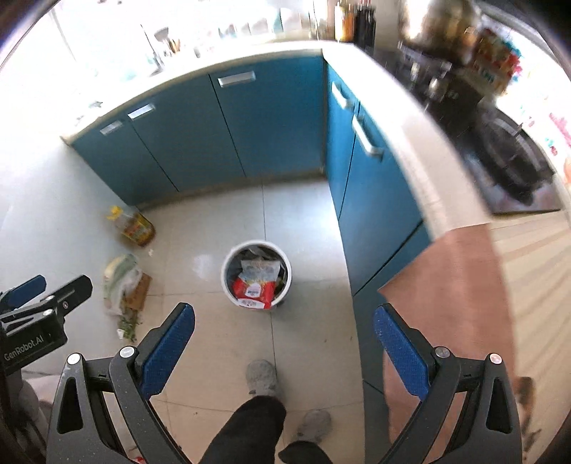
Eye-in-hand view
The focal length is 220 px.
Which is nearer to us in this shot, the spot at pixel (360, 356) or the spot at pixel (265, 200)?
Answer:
The spot at pixel (360, 356) is the nearer one.
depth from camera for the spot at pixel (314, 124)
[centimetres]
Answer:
Somewhere near 84.9 centimetres.
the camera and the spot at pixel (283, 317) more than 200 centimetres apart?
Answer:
no
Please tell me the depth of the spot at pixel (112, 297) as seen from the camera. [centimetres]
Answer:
About 82.8 centimetres.
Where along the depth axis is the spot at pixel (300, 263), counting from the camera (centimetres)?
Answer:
Maybe 101.9 centimetres.
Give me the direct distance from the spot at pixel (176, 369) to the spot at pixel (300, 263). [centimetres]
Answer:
roughly 81.5 centimetres
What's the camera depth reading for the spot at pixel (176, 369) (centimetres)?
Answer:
The camera is 85.8 centimetres from the spot at pixel (176, 369).
